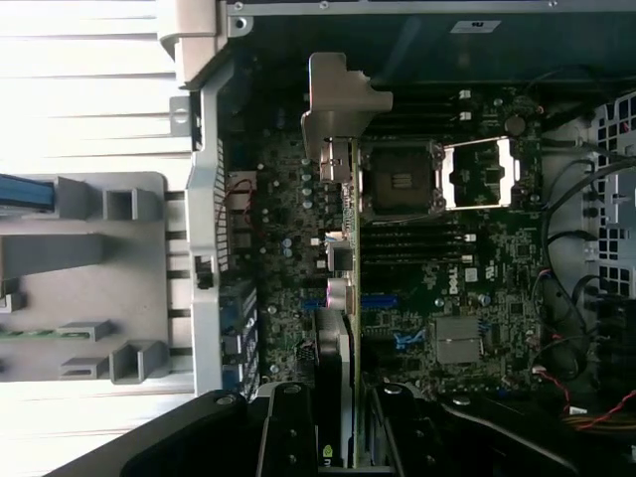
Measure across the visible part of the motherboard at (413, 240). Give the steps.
True size ≈ 28.1 cm
Edge pixels: (255, 240), (539, 240)
Size in the image = 539 - 255 = 284 px
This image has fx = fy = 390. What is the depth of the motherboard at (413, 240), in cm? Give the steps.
Depth = focal length × true size / size in the image = 390 × 28.1 / 284 = 38.6 cm
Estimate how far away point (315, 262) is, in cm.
37.6
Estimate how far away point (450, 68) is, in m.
0.341
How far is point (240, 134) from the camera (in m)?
0.372
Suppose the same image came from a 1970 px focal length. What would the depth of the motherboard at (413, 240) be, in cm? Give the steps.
Depth = focal length × true size / size in the image = 1970 × 28.1 / 284 = 194.9 cm
